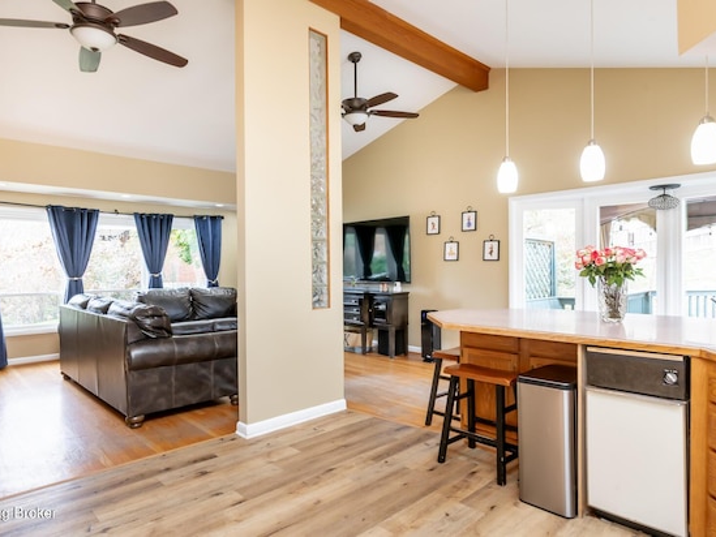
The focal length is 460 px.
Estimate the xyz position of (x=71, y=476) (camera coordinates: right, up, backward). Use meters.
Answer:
(-1.69, -1.22, -2.60)

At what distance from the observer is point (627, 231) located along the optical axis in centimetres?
482

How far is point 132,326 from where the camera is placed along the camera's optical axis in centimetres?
342

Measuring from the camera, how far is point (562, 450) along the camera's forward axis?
2.27 m

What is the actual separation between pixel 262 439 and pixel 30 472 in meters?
1.40

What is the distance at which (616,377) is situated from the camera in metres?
2.18

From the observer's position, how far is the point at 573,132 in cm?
495

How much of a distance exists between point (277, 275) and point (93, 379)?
2177 millimetres

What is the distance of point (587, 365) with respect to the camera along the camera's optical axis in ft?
7.47

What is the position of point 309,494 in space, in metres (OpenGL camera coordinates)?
(-0.26, -1.21, -2.44)

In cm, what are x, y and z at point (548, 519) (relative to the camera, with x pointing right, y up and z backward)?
(91, -121, -225)

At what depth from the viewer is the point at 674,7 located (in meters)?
3.15

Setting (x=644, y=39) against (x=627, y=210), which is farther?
(x=627, y=210)

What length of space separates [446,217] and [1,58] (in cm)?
499

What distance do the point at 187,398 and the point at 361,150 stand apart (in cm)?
476

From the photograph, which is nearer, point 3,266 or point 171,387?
point 171,387

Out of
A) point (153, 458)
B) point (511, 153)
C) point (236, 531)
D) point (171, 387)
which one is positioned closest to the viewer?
point (236, 531)

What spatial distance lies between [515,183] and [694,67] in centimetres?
256

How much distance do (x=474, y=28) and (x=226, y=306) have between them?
12.5ft

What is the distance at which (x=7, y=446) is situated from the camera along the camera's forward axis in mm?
3036

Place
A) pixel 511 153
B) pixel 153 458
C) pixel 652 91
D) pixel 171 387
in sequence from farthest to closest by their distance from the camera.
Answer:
pixel 511 153
pixel 652 91
pixel 171 387
pixel 153 458

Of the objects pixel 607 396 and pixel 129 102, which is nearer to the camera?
pixel 607 396

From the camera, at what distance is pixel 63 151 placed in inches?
215
